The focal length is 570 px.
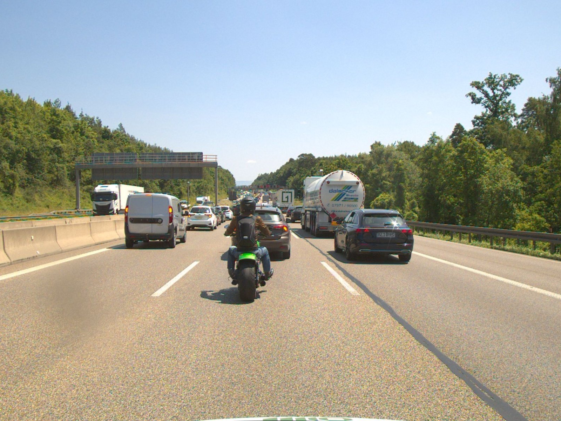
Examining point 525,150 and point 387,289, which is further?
point 525,150

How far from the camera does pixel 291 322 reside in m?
7.46

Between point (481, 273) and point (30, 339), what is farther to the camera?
point (481, 273)

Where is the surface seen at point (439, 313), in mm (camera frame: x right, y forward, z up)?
(2356, 8399, -1445)

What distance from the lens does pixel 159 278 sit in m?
11.9

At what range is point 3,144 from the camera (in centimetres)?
7422

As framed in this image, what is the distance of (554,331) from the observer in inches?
282

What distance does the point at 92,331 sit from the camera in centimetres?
686

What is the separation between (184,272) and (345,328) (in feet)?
22.1

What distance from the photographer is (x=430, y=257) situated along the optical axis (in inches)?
709

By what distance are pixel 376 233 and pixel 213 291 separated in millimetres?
6890

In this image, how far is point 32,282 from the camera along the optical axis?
11.3 meters

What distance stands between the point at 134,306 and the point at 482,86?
253ft

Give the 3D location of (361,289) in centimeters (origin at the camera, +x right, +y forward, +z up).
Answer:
(154, 1074, -143)

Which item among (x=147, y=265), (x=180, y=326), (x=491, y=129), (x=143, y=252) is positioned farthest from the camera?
(x=491, y=129)

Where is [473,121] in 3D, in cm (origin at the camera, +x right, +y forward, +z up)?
(2610, 7649, 1147)

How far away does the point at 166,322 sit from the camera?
7.43 meters

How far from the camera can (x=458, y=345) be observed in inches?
252

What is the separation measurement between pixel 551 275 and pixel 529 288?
2644mm

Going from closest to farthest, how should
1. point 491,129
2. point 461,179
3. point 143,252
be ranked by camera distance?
1. point 143,252
2. point 461,179
3. point 491,129

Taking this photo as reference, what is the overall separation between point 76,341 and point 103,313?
5.39 ft

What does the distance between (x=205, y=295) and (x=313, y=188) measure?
2392cm

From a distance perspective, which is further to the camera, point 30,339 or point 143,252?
point 143,252
